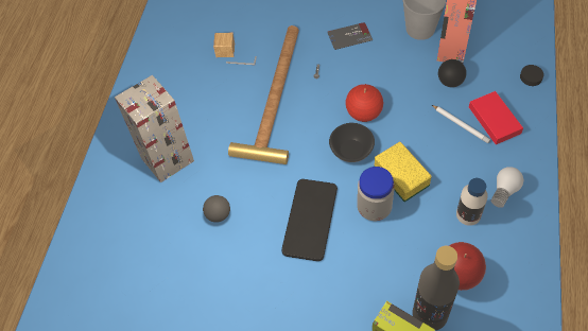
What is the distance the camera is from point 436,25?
4.922 ft

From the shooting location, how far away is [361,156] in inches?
53.72

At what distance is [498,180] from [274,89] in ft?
1.53

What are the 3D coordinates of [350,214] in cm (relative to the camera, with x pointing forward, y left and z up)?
(130.9, -10.3, -8.9)

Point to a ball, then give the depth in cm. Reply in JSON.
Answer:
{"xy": [217, 208], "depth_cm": 128.1}

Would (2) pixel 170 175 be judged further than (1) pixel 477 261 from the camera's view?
Yes

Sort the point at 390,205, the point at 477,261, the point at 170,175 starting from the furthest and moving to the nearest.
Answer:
the point at 170,175
the point at 390,205
the point at 477,261

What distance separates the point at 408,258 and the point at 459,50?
1.484 feet

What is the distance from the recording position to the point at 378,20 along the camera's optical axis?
154.9 cm

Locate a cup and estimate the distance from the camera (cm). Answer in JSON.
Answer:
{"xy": [422, 4], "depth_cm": 151.3}

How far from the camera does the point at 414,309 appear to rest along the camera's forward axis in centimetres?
117.5

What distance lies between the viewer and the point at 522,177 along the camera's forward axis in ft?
4.22

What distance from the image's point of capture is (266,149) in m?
1.36

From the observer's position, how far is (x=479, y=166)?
134.6cm

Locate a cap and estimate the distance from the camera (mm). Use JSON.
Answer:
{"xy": [532, 75], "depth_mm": 1432}

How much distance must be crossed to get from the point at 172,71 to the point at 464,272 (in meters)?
0.72

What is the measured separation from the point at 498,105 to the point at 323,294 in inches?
19.97

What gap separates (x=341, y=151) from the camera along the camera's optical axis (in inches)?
54.18

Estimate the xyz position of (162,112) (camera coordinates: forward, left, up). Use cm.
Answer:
(122.7, 21.8, 8.8)

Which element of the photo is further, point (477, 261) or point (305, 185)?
point (305, 185)

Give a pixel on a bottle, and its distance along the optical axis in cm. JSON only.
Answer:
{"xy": [472, 202], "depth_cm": 121.8}
